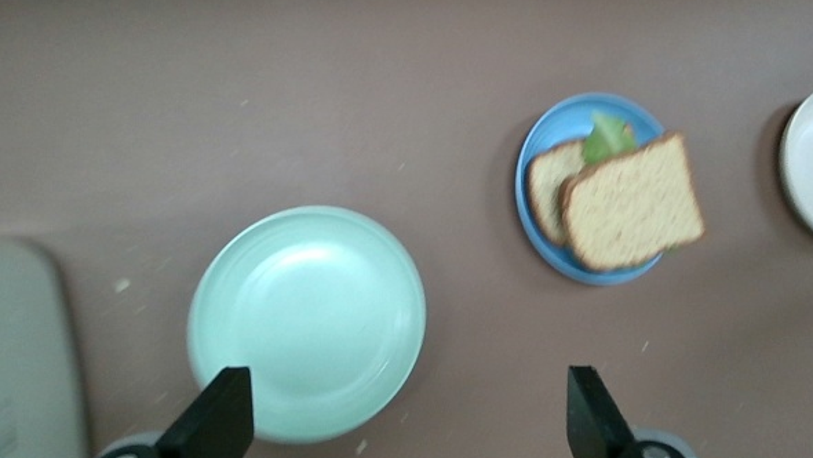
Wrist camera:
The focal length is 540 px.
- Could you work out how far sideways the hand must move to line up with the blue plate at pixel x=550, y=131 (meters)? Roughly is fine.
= right by 0.12
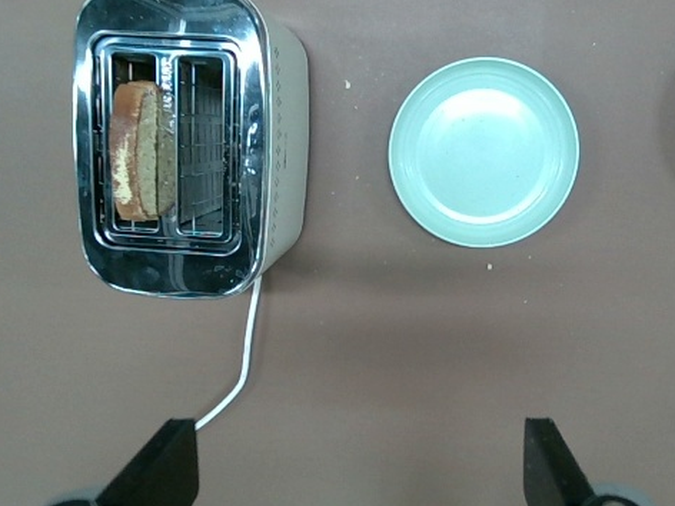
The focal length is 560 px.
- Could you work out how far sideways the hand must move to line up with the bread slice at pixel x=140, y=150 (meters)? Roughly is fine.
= left by 0.17
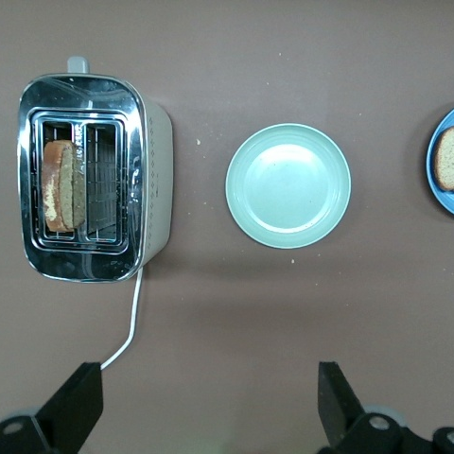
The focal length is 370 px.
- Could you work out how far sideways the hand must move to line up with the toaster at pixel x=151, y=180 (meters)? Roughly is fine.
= left by 0.09
